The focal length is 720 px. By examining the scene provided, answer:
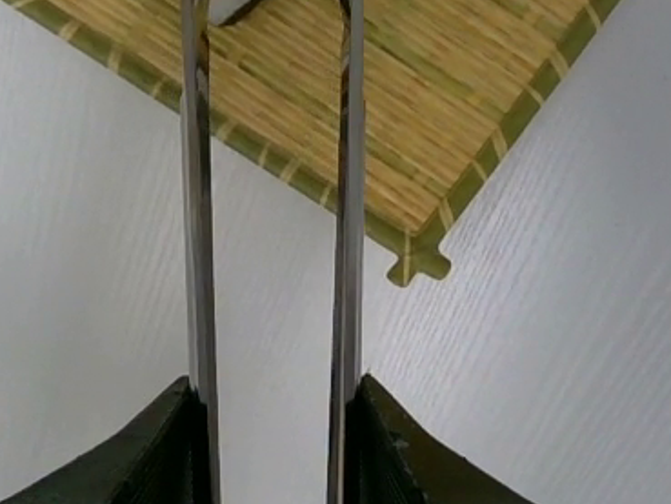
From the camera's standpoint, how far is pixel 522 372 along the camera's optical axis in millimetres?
304

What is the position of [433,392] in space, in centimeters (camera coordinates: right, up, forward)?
(4.2, -6.1, 31.1)

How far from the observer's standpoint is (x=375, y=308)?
0.302 m

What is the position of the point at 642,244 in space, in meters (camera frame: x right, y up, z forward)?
(0.120, 0.003, 0.286)

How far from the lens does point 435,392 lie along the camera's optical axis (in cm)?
31.1

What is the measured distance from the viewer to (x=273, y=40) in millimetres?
271

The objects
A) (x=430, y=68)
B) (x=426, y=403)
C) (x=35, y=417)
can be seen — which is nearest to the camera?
(x=430, y=68)

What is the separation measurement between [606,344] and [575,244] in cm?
4.6

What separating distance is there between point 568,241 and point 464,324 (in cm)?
5.3

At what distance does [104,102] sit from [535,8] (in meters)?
0.169

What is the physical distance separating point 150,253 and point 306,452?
115mm

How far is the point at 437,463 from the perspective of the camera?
9.7 cm

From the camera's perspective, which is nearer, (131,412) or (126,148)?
(126,148)

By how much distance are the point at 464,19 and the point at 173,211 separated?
0.137 m

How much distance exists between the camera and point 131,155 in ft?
0.961

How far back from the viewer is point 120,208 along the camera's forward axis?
0.984 feet

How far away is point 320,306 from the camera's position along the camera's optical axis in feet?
0.998

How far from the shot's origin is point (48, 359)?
0.323 metres

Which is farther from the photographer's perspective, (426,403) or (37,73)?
(426,403)

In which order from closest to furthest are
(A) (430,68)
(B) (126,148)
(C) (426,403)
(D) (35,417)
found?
1. (A) (430,68)
2. (B) (126,148)
3. (C) (426,403)
4. (D) (35,417)

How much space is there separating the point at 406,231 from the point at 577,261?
0.241 feet

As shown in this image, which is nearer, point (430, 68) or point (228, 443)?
point (430, 68)

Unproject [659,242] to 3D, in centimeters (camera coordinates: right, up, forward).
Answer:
(12.6, 0.3, 28.5)
